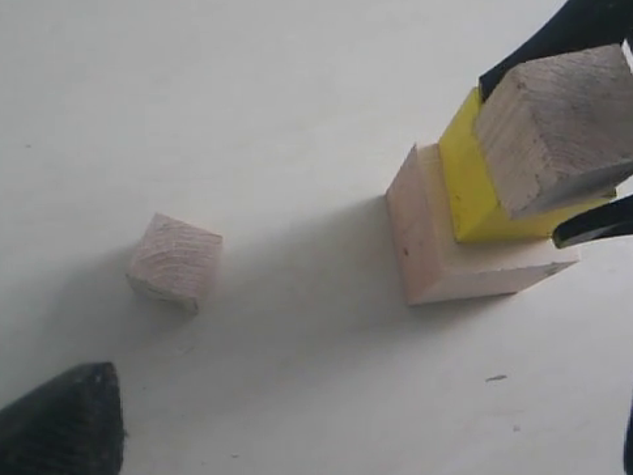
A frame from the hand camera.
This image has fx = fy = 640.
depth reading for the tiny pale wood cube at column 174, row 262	34.6 cm.
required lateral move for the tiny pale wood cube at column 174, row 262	Left.
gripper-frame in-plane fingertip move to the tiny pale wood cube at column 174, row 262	11.0 cm to the left, then 5.9 cm down.
